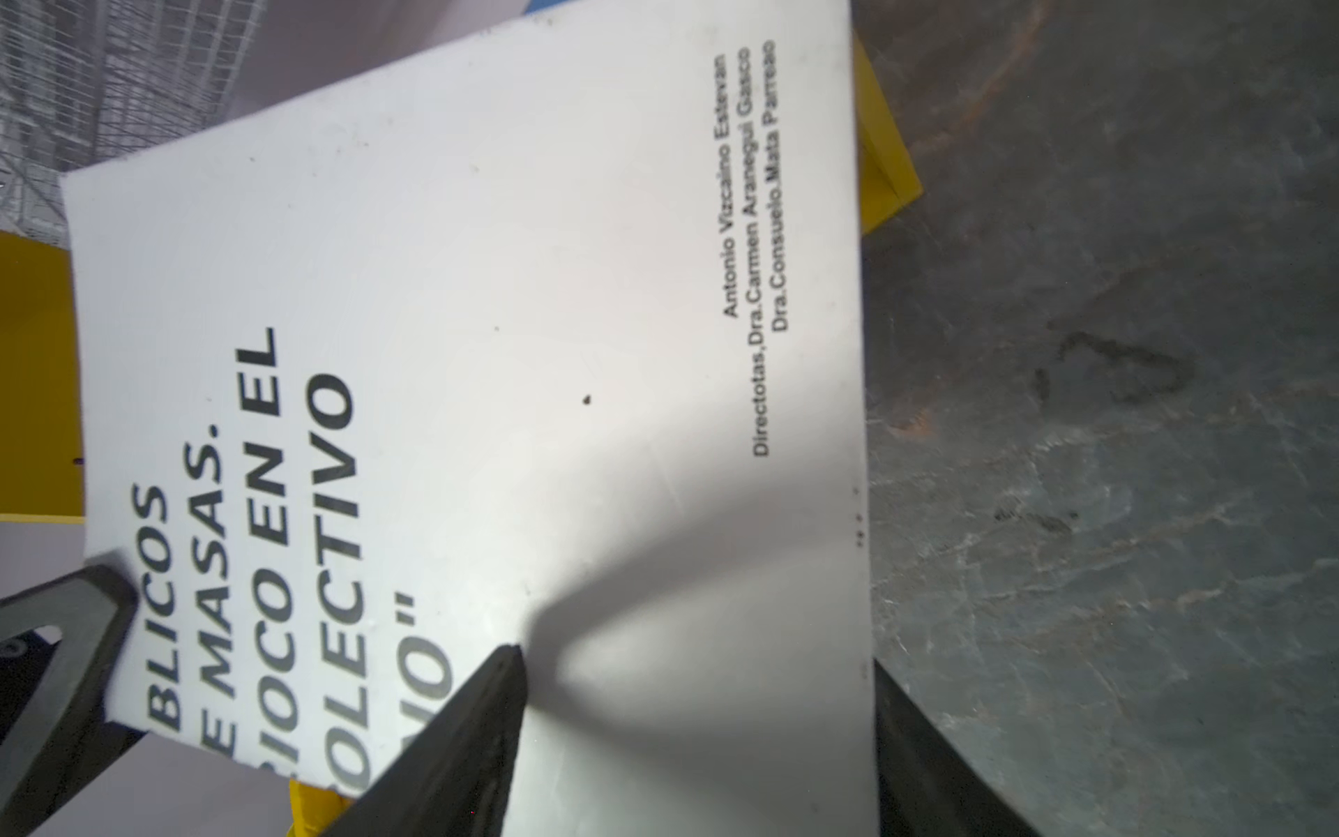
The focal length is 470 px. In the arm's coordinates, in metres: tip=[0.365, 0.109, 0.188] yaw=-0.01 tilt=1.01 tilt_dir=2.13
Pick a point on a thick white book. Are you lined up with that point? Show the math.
Thick white book: at (471, 303)
Spot straight below the gripper: (671, 670)
Gap right in the image ≈ -0.013 m
Gap up in the image ≈ 0.065 m
Image right, in the arm's axes = (cos(yaw), sin(yaw)) = (cos(-0.01), sin(-0.01)) = (1.000, -0.010)
Image up, in the arm's axes = (-sin(yaw), cos(yaw)) = (0.010, 1.000)
Move = gap right · image right + gap up · image up = -0.013 · (1.000, -0.010) + 0.065 · (0.010, 1.000) = (-0.012, 0.065) m
Goal = tip + move = (0.365, 0.109) + (-0.012, 0.065) = (0.353, 0.174) m
Length of the move = √((-0.012)² + 0.065²) = 0.066 m
Lined up (within 0.02 m)? 0.066 ≥ 0.02, so no
